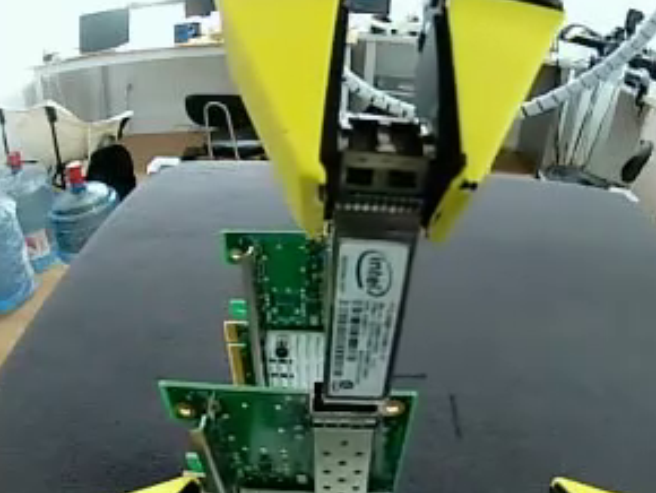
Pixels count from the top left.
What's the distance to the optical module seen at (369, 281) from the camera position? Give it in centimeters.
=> About 9 centimeters
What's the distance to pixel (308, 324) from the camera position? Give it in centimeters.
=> About 20 centimeters
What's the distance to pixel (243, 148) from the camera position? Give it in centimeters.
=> About 186 centimeters
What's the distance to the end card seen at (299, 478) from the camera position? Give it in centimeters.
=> About 13 centimeters
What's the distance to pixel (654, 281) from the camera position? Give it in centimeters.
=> About 42 centimeters
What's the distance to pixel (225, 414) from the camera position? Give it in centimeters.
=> About 12 centimeters
